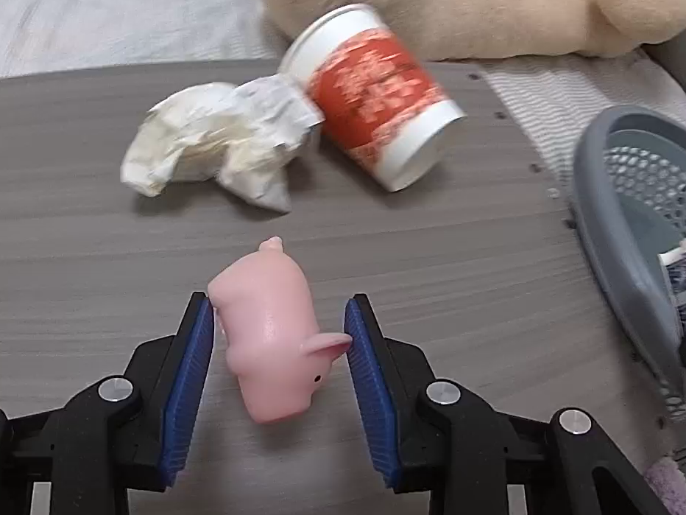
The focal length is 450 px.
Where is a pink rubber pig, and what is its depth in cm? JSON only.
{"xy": [280, 355], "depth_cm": 10.7}
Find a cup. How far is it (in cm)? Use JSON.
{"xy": [387, 112], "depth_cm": 20.1}
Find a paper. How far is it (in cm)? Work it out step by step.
Pixel: (240, 135)
Edges: (140, 126), (313, 146)
Size in the image = √((313 - 140)² + (146 - 126)²) = 174 px
Real size ≈ 8.2 cm
Distance = focal length × real size / size in the image = 450 × 8.2 / 174 = 21.2 cm
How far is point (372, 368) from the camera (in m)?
0.09
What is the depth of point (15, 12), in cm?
51.1
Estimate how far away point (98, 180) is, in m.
0.22
